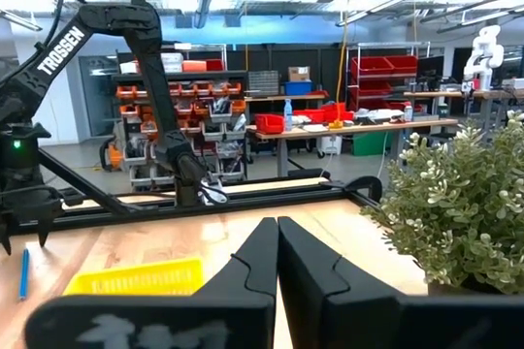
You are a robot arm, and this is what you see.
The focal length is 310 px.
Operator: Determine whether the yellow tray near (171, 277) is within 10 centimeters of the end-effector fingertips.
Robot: nope
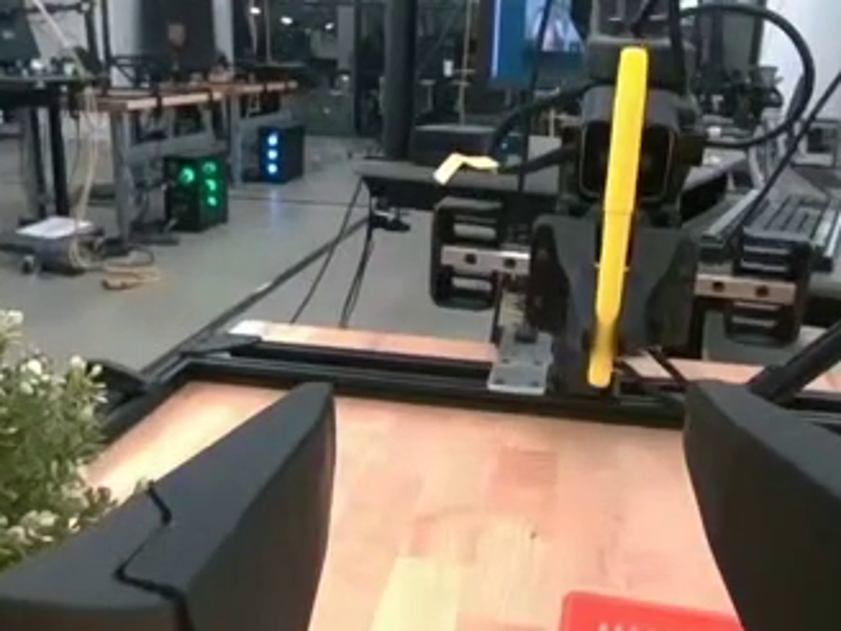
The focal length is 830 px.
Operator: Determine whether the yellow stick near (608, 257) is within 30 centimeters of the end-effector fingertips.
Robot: yep
